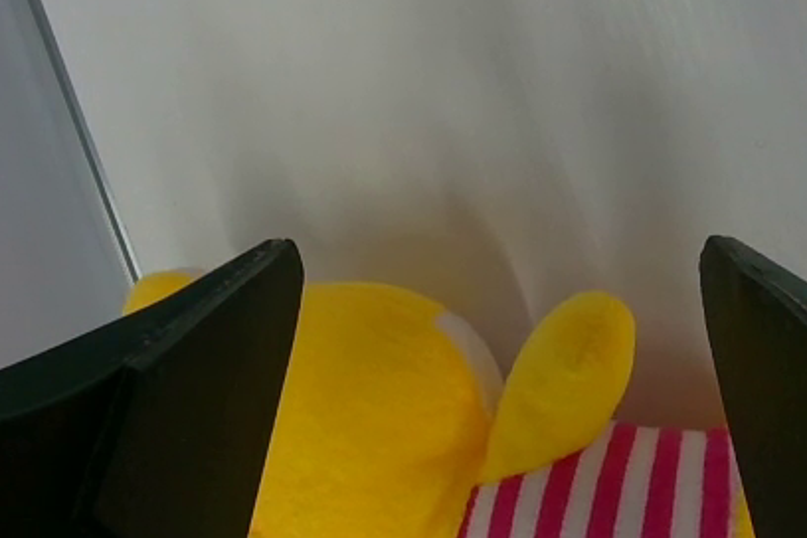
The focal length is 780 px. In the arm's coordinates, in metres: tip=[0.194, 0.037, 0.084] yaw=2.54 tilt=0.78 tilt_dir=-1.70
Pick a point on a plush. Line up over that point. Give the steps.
Plush: pixel (440, 493)
Spot straight below the gripper: (606, 183)
Error right in the image ≈ -0.019 m
Error up in the image ≈ -0.063 m
Image right, in the arm's axes = (cos(yaw), sin(yaw)) = (cos(2.54), sin(2.54)) = (-0.824, 0.566)
Image up, in the arm's axes = (-sin(yaw), cos(yaw)) = (-0.566, -0.824)
Move = error right × image right + error up × image up = -0.019 × (-0.824, 0.566) + (-0.063) × (-0.566, -0.824) = (0.051, 0.041) m
Target = tip + move = (0.194, 0.037) + (0.051, 0.041) = (0.245, 0.078) m
Length of the move = √(0.051² + 0.041²) = 0.065 m
Lined up before the move (within 0.02 m)? 0.065 ≥ 0.02, so no
